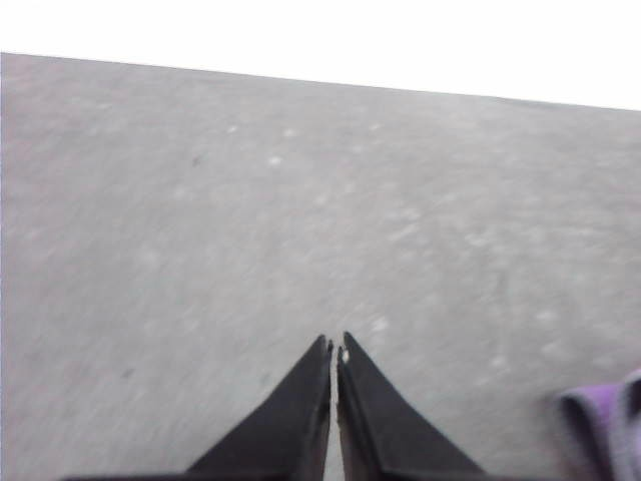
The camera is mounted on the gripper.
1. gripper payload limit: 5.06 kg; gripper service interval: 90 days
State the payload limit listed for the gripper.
5.06 kg
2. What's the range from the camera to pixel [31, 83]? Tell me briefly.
About 21.6 inches.
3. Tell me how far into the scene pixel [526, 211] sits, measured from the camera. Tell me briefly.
Depth: 17.8 inches.
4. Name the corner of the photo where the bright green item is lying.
The item in the bottom right corner is purple and dark, not bright green.
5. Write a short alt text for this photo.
Dark gripper tips over a speckled grey surface
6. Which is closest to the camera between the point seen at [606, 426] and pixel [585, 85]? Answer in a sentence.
The point seen at [606, 426] is closer.
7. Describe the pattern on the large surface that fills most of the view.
Grey with pale and dark speckles
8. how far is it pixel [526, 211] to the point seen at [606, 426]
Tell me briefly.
Close to 10.3 inches.
